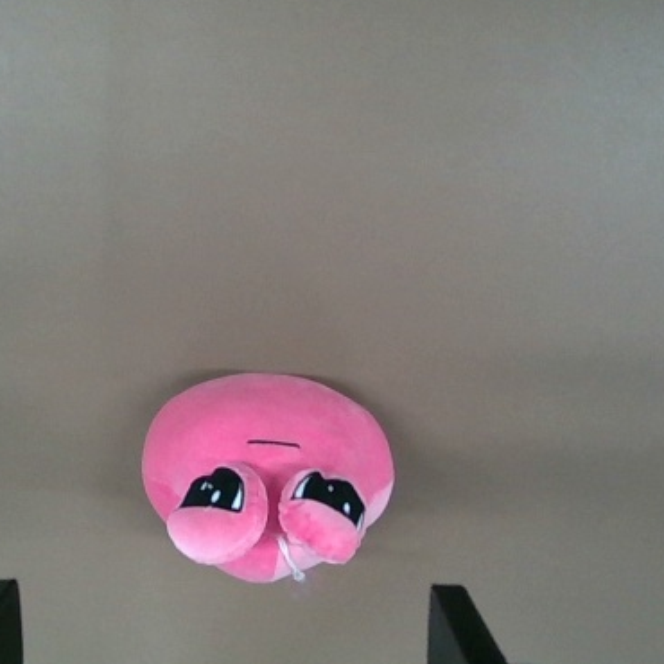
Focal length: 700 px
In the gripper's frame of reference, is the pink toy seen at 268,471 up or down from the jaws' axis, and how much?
down: 4.8 cm

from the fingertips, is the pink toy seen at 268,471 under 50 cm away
yes

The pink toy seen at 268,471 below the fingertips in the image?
no

